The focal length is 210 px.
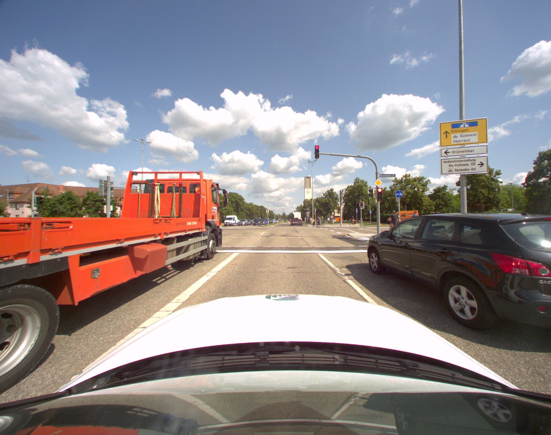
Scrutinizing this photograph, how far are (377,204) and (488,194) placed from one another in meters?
28.3

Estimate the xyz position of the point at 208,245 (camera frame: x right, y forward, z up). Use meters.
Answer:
(-2.37, 6.86, -0.97)

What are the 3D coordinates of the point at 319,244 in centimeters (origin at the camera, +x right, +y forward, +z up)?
(219, 1133, -151)

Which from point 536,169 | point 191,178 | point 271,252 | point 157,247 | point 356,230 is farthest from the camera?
point 536,169

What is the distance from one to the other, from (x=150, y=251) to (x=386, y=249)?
17.0 feet

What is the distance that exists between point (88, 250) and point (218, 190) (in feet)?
19.8

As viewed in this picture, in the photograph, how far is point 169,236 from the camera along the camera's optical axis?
14.7ft

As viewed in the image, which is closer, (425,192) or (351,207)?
(425,192)

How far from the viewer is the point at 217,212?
8243 millimetres

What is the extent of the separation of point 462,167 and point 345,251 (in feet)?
23.3

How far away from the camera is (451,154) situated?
32.7ft

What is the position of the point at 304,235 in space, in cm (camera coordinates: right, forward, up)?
(202, 1625, -150)

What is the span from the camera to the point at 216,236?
8134mm

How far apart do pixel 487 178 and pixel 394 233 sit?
45387 mm

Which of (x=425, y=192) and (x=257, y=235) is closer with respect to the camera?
(x=257, y=235)

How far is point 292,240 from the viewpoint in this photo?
42.1ft

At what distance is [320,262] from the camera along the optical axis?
6.85m

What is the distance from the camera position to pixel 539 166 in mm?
33592

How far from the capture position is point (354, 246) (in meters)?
10.2

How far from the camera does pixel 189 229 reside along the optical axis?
5.52 meters

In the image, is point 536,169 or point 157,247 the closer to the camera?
point 157,247

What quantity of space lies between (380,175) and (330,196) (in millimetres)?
46596

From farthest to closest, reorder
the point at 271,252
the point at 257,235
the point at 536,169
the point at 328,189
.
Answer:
the point at 328,189 → the point at 536,169 → the point at 257,235 → the point at 271,252
